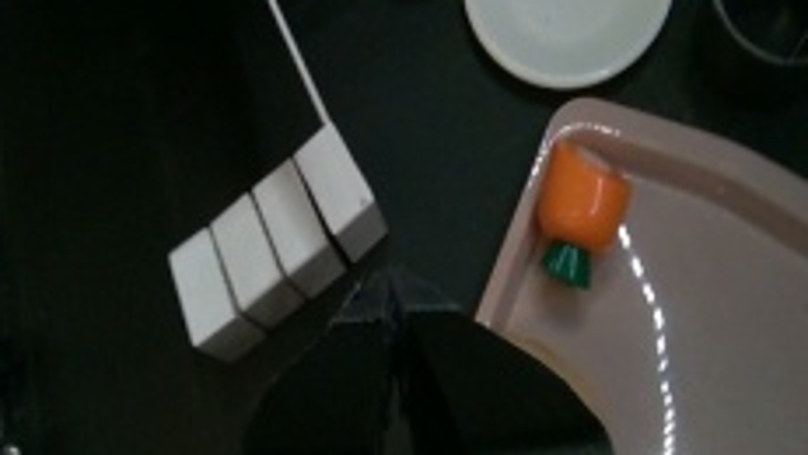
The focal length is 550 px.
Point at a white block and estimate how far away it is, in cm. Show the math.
Position in the image: (302, 250)
Edge pixels: (274, 241), (318, 219)
Apparent size = sqrt((318 - 274)^2 + (241 - 219)^2) = 49 px
Real size: about 2.1 cm
Distance from the camera = focal length * real size / apparent size = 550 * 2.1 / 49 = 23.6 cm
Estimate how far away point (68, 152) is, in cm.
33.1
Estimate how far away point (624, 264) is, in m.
0.24
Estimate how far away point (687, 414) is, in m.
0.21
